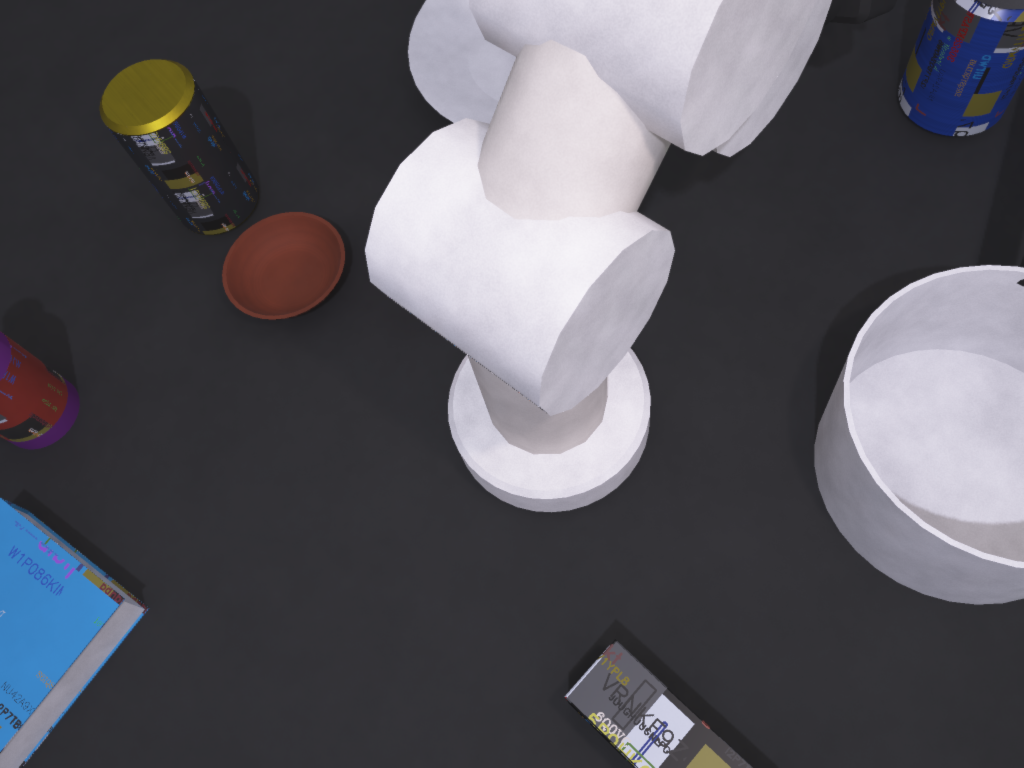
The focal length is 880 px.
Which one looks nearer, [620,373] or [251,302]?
[620,373]

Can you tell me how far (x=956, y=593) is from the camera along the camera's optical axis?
0.48 meters

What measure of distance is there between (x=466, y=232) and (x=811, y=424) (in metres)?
0.30

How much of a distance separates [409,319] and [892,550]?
0.35 meters

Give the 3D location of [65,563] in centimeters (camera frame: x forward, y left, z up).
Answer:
(54.5, 27.8, -11.2)

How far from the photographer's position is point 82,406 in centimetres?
62.8

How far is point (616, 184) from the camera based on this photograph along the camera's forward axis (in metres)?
0.36

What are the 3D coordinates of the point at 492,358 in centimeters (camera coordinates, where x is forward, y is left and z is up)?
(38.2, 0.9, 1.1)

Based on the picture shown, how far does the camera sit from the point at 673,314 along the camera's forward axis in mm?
602

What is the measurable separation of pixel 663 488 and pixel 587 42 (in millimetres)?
303

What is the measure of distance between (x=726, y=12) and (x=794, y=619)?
1.144 feet

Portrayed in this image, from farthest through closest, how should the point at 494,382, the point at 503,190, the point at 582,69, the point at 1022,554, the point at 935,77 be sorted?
the point at 935,77
the point at 1022,554
the point at 494,382
the point at 503,190
the point at 582,69

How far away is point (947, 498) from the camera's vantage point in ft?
1.72

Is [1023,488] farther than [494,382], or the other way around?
[1023,488]

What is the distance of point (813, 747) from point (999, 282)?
0.28m

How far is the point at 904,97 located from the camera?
0.64 m

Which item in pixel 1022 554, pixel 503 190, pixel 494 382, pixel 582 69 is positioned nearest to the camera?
pixel 582 69

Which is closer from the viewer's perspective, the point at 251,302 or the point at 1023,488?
the point at 1023,488

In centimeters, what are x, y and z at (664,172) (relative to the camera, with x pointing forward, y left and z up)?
(65.3, -11.4, 15.8)

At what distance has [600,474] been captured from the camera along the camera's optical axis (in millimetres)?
523

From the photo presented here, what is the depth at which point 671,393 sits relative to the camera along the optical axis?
1.895 ft

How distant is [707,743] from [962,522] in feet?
0.67

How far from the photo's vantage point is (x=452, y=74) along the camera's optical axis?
27.86 inches
